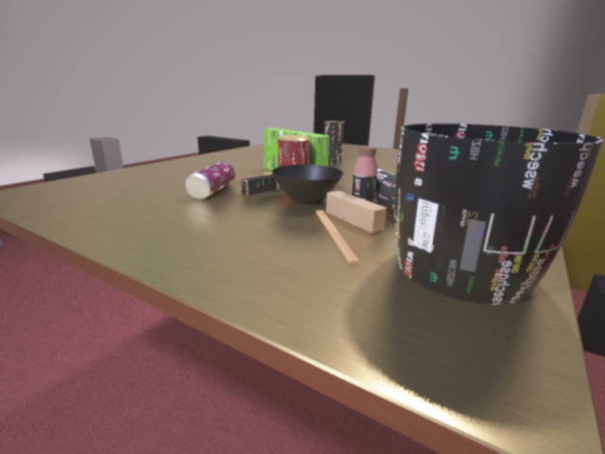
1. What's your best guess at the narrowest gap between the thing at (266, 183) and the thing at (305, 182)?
3.6 centimeters.
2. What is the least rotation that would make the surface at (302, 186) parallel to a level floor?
60°.
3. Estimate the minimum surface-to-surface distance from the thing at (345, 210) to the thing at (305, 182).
1.9 centimeters.
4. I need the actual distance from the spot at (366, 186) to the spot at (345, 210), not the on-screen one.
6.7 centimeters.
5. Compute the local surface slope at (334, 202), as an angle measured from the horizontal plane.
90°.
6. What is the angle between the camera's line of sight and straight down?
68°.
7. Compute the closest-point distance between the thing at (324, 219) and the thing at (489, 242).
5.0 centimeters.
